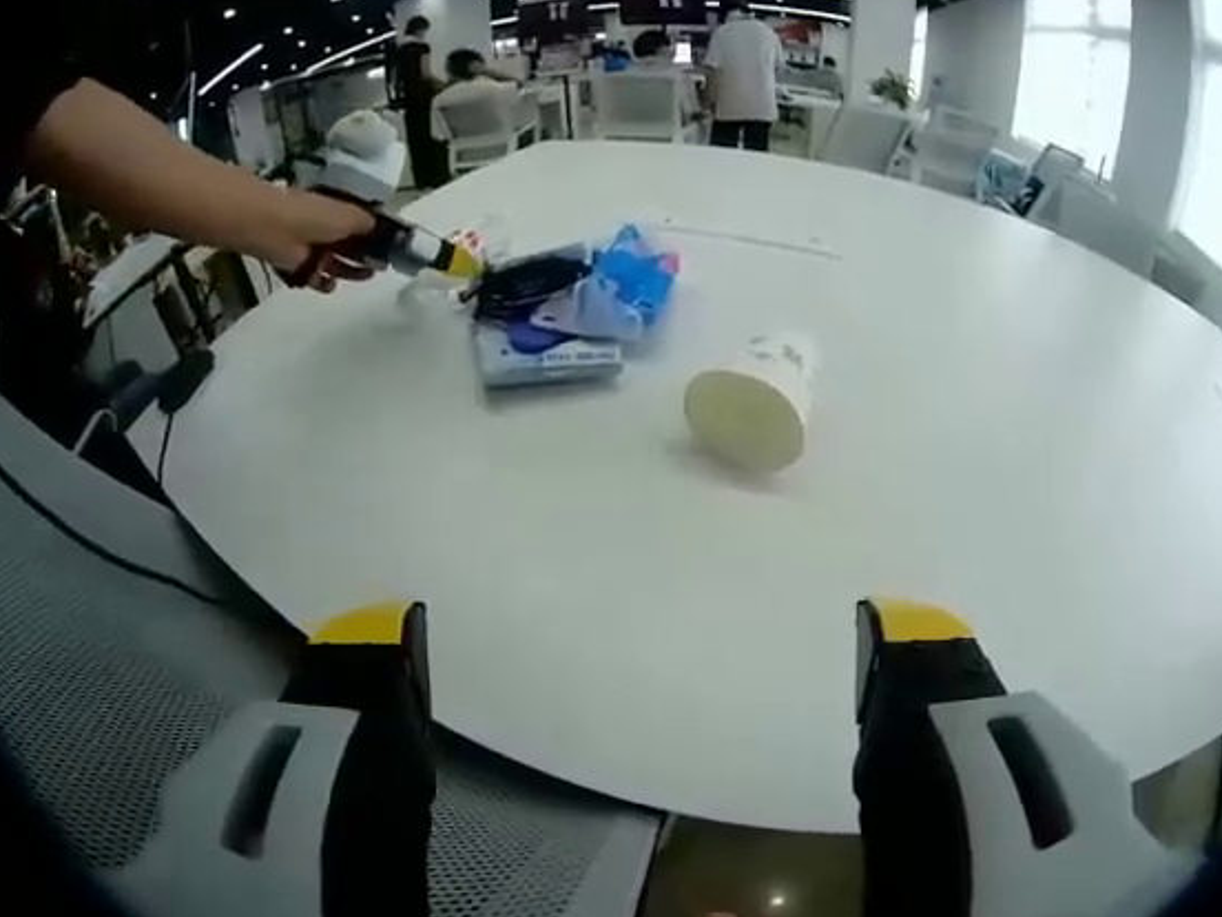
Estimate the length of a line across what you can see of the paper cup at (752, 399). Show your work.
Real span ≈ 7.1 cm
Edge pixels: (688, 391), (808, 407)
Span in pixels = √((808 − 688)² + (407 − 391)²) = 121 px
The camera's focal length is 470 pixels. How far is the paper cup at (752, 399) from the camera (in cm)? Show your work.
Depth = focal length × real span ÷ span in pixels = 470 × 7.1 ÷ 121 = 27.6 cm
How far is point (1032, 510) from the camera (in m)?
0.235
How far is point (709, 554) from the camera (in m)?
0.237
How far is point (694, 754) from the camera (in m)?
0.159
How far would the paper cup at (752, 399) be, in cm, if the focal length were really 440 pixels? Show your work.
Depth = focal length × real span ÷ span in pixels = 440 × 7.1 ÷ 121 = 25.8 cm
